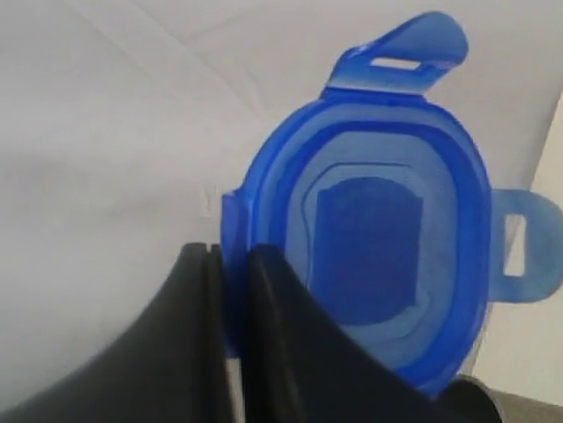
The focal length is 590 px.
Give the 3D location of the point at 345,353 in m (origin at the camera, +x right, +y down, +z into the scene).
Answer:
(0.008, 0.018, 0.080)

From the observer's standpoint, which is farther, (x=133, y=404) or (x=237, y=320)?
(x=237, y=320)

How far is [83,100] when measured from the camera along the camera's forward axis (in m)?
0.440

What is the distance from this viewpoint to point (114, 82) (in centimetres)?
44.1

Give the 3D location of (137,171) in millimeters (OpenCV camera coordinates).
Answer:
(-114, -31, 459)

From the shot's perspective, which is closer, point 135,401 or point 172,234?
point 135,401

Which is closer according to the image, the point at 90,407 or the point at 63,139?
the point at 90,407

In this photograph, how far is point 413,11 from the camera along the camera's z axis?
0.463 m

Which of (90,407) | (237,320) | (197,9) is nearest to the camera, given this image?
(90,407)

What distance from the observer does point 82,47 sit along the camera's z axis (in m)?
0.431

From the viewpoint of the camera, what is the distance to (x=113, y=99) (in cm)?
44.4

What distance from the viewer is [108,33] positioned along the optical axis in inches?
16.98

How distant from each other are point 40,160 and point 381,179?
364mm

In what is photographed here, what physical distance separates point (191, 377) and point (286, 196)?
0.244 ft

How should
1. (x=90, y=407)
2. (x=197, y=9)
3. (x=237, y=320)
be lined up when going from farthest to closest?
(x=197, y=9) > (x=237, y=320) > (x=90, y=407)

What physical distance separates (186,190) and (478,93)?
25.0 cm

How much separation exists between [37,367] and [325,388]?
0.468 metres

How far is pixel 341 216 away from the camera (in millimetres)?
150

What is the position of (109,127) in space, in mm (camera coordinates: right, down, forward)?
(-133, -65, 448)

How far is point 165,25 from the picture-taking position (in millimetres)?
436

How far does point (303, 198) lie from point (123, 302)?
1.214ft

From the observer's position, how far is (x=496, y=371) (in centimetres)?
53.9
